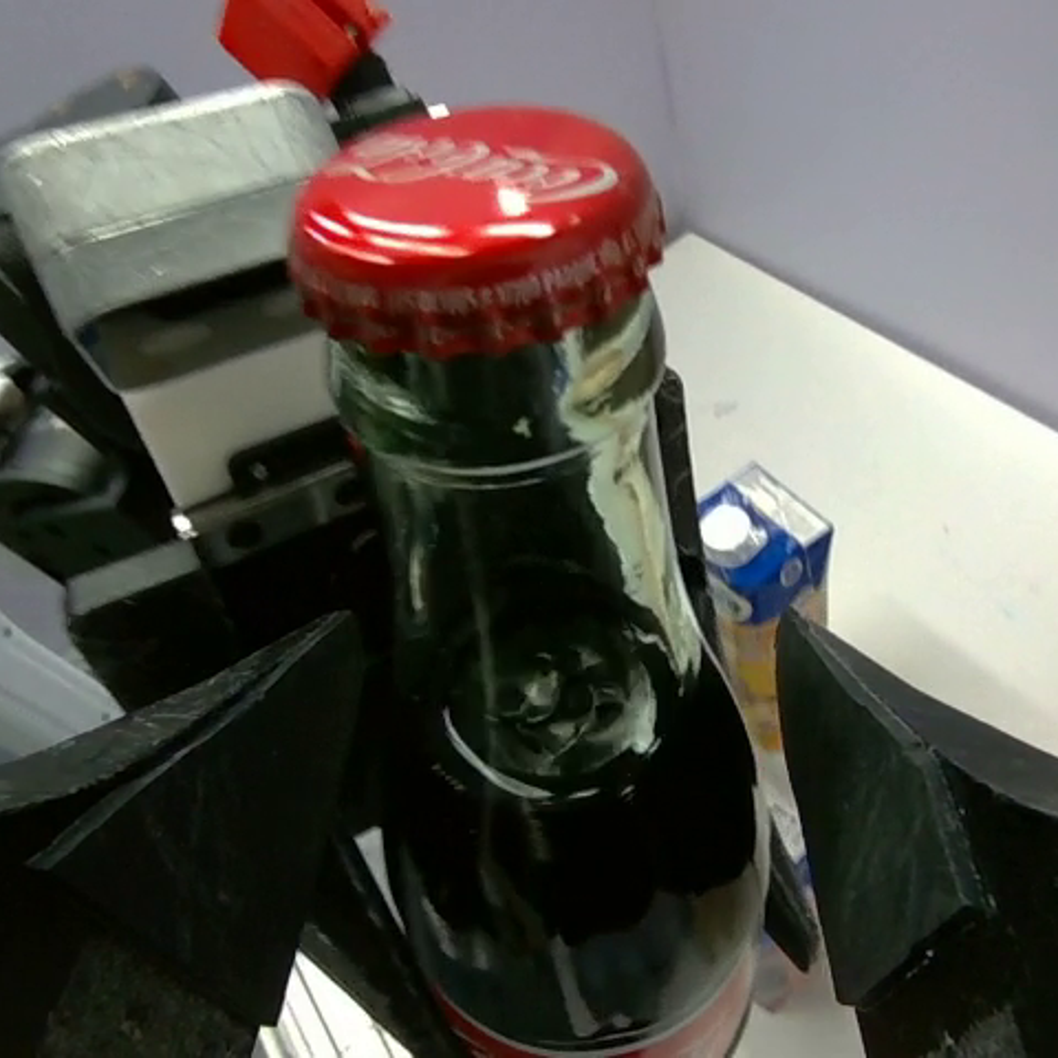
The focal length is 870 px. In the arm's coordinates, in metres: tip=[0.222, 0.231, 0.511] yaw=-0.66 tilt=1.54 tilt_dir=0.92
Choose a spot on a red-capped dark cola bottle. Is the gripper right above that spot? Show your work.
Red-capped dark cola bottle: pixel (574, 827)
Where the gripper would land: (564, 632)
Gap right in the image ≈ 0.005 m
Gap up in the image ≈ -0.037 m
Image right, in the arm's axes = (cos(yaw), sin(yaw)) = (cos(-0.66), sin(-0.66)) = (0.790, -0.613)
Image up, in the arm's axes = (-sin(yaw), cos(yaw)) = (0.613, 0.790)
Move = gap right × image right + gap up × image up = 0.005 × (0.790, -0.613) + (-0.037) × (0.613, 0.790) = (-0.019, -0.032) m
New position = tip + move = (0.222, 0.231) + (-0.019, -0.032) = (0.203, 0.199) m
Distance to move = √((-0.019)² + (-0.032)²) = 0.037 m
Lined up (within 0.02 m)? 0.037 ≥ 0.02, so no
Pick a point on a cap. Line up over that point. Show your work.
Cap: pixel (486, 230)
Where the gripper would land: (564, 632)
Gap right in the image ≈ 0.013 m (as if seen from straight overhead; perspective puts the point's pixel left of the landing spot)
Gap up in the image ≈ -0.007 m (as if seen from straight overhead; perspective puts the point's pixel above the landing spot)
Image right, in the arm's axes = (cos(yaw), sin(yaw)) = (cos(-0.66), sin(-0.66)) = (0.790, -0.613)
Image up, in the arm's axes = (-sin(yaw), cos(yaw)) = (0.613, 0.790)
Move = gap right × image right + gap up × image up = 0.013 × (0.790, -0.613) + (-0.007) × (0.613, 0.790) = (0.006, -0.013) m
New position = tip + move = (0.222, 0.231) + (0.006, -0.013) = (0.228, 0.218) m
Distance to move = √(0.006² + (-0.013)²) = 0.014 m
Lined up to begin with (within 0.02 m)? 0.014 < 0.02, so yes
